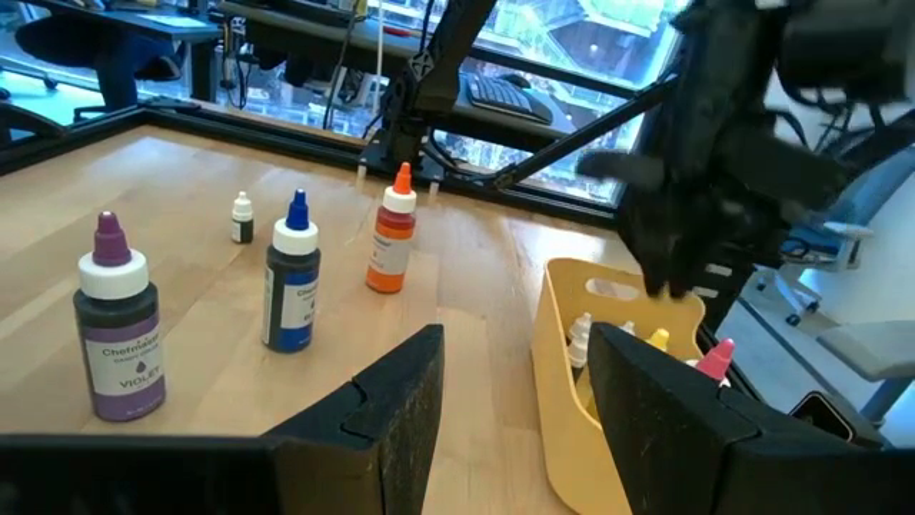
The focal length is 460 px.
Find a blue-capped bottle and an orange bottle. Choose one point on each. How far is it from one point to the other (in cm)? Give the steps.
Blue-capped bottle: pixel (293, 255), depth ~ 30.1 cm
Orange bottle: pixel (395, 221), depth ~ 40.0 cm
Offset in the image plane ~ 6.1 cm
Depth offset = 40.0 - 30.1 = 9.9 cm
Straight-line distance = sqrt(offset in the image plane**2 + depth offset**2) = sqrt(6.1**2 + 9.9**2) = 11.6 cm
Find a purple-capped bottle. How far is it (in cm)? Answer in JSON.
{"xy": [116, 299], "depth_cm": 22.6}
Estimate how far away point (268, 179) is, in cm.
59.9
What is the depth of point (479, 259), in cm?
54.8
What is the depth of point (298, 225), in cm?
30.0
